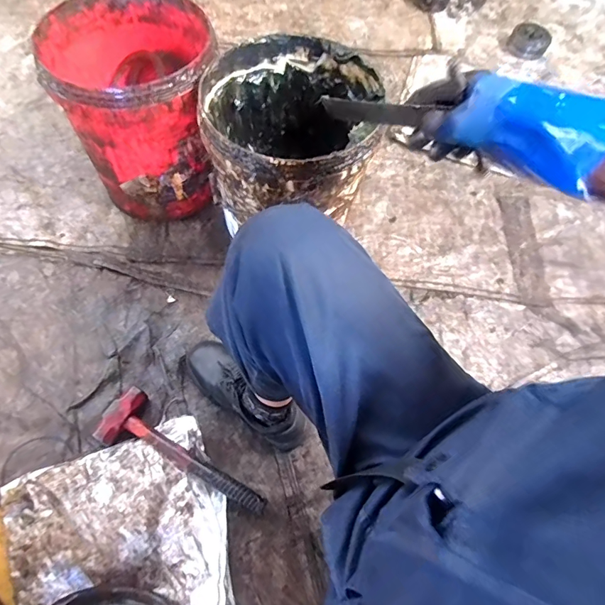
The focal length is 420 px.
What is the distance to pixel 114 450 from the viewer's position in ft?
2.30

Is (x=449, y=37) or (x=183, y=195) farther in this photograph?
(x=449, y=37)

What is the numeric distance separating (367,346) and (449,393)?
0.10 metres

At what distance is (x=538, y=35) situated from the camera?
126.3 cm

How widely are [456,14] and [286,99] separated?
861mm

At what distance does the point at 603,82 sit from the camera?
1.18 m

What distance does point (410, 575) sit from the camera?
0.23 meters

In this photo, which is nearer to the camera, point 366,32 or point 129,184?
point 129,184

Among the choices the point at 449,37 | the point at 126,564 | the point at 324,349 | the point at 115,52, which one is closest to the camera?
the point at 324,349

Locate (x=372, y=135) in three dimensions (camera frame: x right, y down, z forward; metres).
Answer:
(0.105, -0.251, 0.644)

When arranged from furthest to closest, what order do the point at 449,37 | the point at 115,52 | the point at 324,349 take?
1. the point at 449,37
2. the point at 115,52
3. the point at 324,349

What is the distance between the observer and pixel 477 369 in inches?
32.83

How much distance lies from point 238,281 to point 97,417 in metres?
0.52

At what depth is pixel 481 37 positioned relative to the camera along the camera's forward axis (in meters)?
1.27

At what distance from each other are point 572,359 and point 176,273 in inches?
32.66

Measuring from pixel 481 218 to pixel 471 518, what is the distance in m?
0.93

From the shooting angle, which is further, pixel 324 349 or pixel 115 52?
pixel 115 52

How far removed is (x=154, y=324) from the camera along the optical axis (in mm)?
812

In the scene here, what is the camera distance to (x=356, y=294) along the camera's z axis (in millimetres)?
372

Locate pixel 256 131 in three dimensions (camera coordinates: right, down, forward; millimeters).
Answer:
(-95, -351, 866)

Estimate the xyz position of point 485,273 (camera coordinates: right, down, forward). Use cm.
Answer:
(40.1, -6.4, 94.0)

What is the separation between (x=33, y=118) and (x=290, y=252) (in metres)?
1.04

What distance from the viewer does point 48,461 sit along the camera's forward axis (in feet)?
2.25
